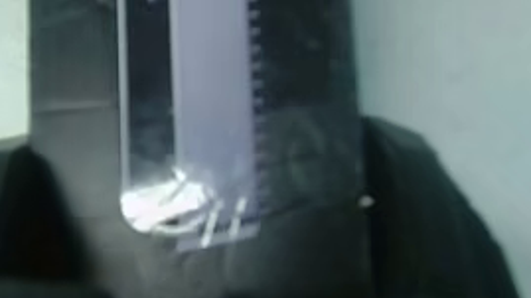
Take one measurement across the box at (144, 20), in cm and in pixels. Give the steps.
Physical size ≈ 5.7 cm
Opposite edges: (29, 27), (348, 8)
Size in pixels = √((348 - 29)² + (27 - 8)²) = 320 px
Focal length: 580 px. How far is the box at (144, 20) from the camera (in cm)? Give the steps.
Depth = focal length × physical size / size in pixels = 580 × 5.7 / 320 = 10.3 cm
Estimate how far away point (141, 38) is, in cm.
10.3
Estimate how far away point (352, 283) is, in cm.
9.3
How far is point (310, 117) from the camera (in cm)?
9.9
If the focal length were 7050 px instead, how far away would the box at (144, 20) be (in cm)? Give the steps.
Depth = focal length × physical size / size in pixels = 7050 × 5.7 / 320 = 125.6 cm
